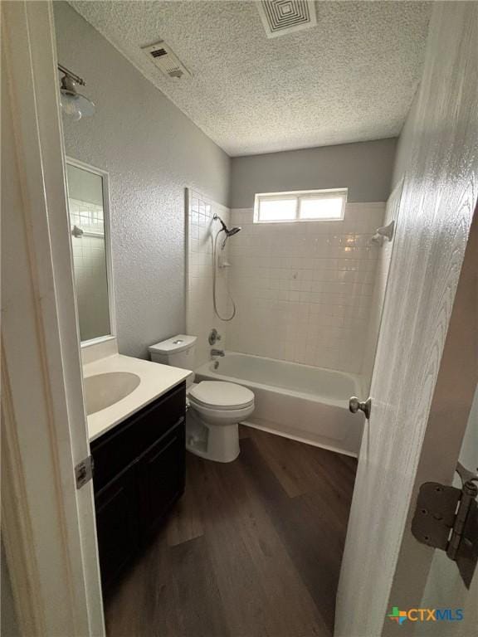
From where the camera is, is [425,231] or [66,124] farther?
[66,124]

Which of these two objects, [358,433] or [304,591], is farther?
[358,433]

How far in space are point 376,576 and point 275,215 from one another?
2830 mm

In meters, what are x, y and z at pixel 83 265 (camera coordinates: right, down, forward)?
(-0.84, -0.29, 1.34)

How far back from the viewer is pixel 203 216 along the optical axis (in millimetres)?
2297

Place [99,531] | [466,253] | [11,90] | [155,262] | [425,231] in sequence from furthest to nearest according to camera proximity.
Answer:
1. [155,262]
2. [99,531]
3. [425,231]
4. [11,90]
5. [466,253]

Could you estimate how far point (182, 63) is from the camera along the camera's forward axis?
1431 millimetres

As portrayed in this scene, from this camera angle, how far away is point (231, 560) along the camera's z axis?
122cm

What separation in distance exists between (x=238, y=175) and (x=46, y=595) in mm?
3086

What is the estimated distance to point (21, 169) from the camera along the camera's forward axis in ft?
1.20

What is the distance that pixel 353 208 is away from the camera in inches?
93.7

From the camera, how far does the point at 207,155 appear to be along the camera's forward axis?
2.27 meters

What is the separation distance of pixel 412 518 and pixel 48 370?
1.97 feet

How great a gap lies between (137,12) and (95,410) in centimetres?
189

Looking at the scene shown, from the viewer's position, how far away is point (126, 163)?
1.48 meters

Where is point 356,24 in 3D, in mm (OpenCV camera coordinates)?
(559, -1401, 1188)

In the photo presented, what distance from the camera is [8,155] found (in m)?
0.35

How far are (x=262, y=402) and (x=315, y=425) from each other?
47 cm

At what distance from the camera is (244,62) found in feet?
4.65

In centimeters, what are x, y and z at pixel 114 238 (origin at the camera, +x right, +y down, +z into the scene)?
(-73, -47, 147)

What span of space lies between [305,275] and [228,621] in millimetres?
2448

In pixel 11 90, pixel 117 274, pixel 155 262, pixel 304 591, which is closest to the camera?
pixel 11 90

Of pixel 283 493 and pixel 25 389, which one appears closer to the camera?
pixel 25 389
